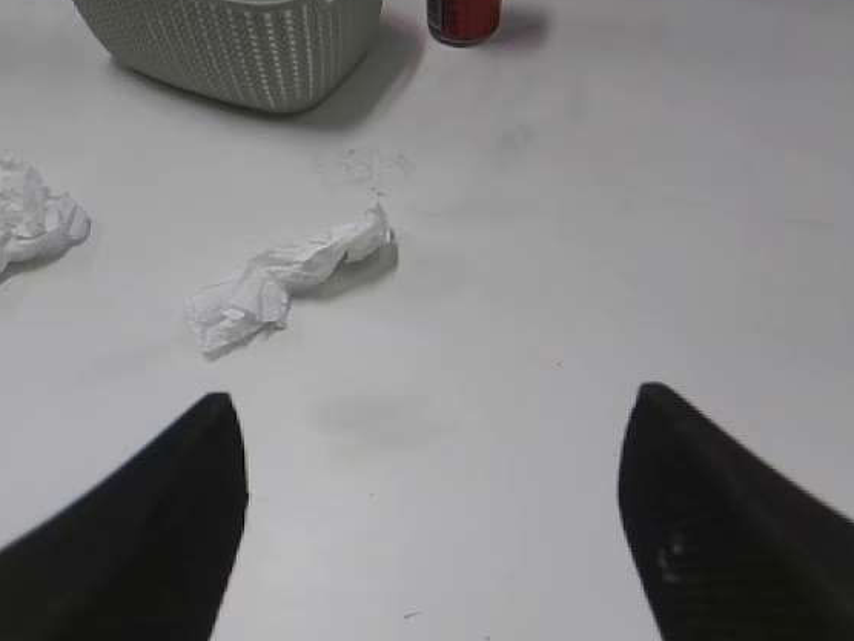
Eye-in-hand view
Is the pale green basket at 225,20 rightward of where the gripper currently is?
no
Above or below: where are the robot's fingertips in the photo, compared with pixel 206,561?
In the photo, the robot's fingertips are above pixel 206,561.
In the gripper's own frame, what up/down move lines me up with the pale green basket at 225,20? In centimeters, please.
Move 3.4cm up.
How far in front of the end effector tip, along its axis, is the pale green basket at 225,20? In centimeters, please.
Roughly 37.6cm ahead of the tips.
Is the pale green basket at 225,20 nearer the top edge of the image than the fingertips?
Yes.
